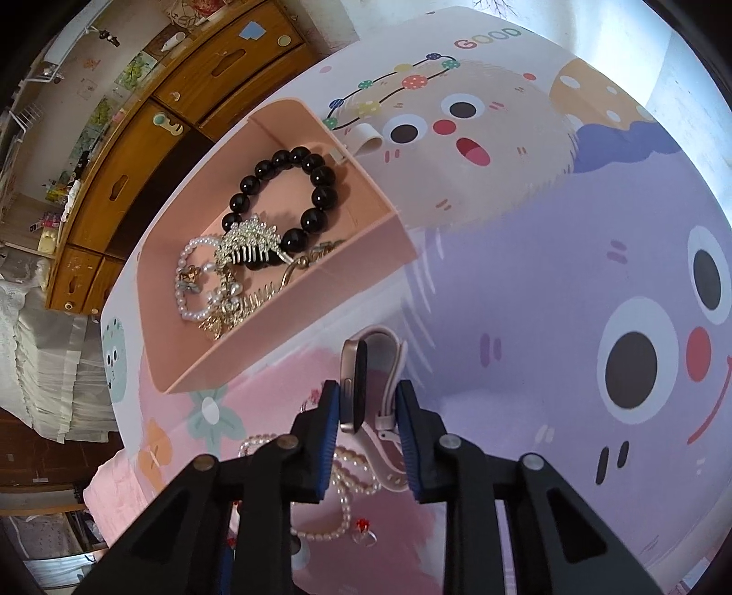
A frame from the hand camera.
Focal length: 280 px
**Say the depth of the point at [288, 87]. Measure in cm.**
20.2

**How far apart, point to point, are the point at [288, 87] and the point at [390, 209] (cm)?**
23.4

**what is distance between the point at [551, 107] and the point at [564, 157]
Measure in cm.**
4.9

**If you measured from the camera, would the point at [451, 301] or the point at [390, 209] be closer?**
point at [390, 209]

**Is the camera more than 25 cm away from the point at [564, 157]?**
no

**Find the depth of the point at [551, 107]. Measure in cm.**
12.0

